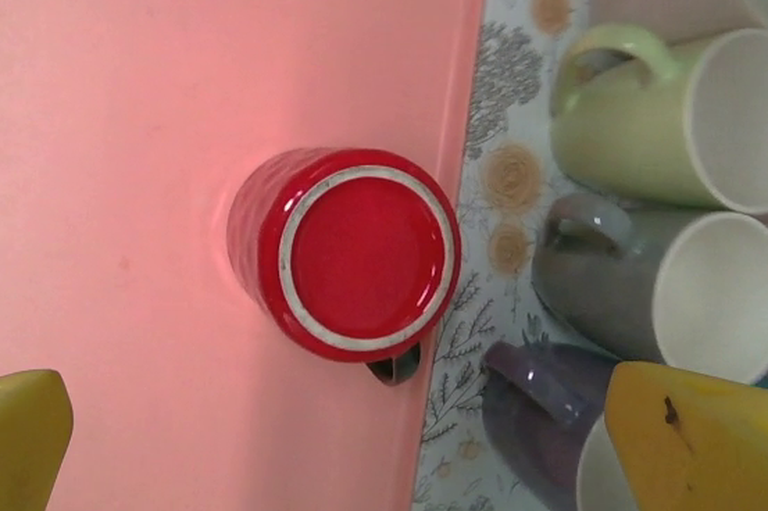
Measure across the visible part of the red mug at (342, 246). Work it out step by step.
Actual span: about 7.8 cm
Endpoints: (297, 342), (388, 152)
Span in pixels = sqrt((388 - 297)^2 + (342 - 152)^2) = 211 px
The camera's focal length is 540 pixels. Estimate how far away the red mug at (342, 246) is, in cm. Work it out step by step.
Depth = focal length * actual span / span in pixels = 540 * 7.8 / 211 = 20.0 cm
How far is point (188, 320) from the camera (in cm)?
26.6
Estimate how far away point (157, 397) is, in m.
0.263
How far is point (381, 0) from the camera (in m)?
0.291
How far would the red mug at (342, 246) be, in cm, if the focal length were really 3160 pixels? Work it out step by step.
Depth = focal length * actual span / span in pixels = 3160 * 7.8 / 211 = 116.8 cm
